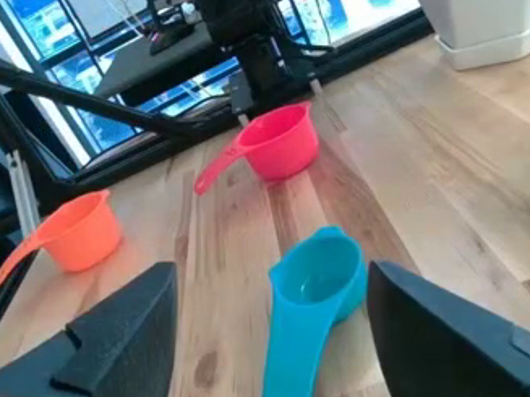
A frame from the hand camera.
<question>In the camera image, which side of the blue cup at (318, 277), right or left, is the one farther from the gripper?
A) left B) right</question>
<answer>B</answer>
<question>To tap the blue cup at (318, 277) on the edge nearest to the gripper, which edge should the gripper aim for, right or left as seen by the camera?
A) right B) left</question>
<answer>B</answer>
